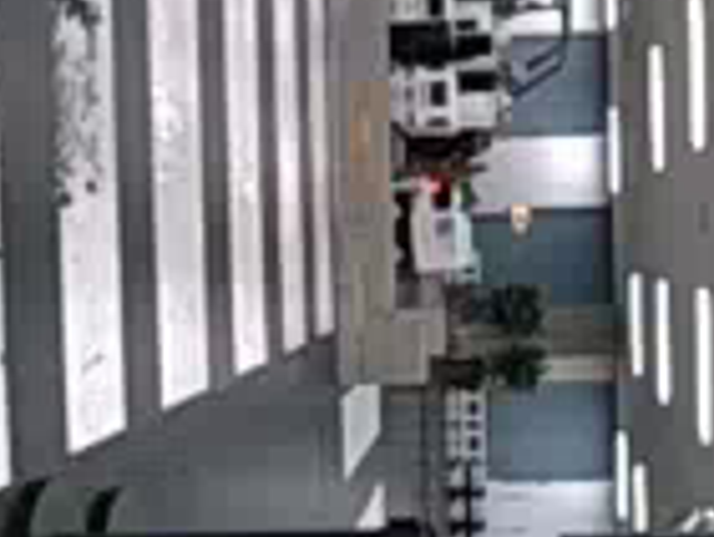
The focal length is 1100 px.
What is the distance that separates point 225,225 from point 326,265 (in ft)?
7.75

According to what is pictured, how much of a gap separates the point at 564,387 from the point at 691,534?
8.49 meters

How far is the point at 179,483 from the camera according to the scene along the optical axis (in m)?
3.63

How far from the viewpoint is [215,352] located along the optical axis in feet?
13.28

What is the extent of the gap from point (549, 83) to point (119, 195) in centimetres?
755.8

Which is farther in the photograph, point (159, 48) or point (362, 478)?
point (362, 478)

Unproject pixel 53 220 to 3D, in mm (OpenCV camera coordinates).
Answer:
(-737, -116, 2672)

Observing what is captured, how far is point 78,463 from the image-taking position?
2804mm

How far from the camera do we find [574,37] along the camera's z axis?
32.746ft

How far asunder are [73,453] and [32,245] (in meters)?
0.55

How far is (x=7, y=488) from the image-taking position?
7.884 feet

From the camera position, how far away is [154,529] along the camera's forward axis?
11.029ft

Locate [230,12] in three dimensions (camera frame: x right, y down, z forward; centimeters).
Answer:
(-50.1, -101.5, 436.9)

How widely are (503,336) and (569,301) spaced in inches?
27.10

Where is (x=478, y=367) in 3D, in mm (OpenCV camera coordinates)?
(1134, 925, 10213)

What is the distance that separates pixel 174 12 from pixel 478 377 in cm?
700.8

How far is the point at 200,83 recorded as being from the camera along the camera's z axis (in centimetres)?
391.7

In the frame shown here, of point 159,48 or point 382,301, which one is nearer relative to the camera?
point 159,48

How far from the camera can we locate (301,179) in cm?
587.1

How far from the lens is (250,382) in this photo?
4592mm
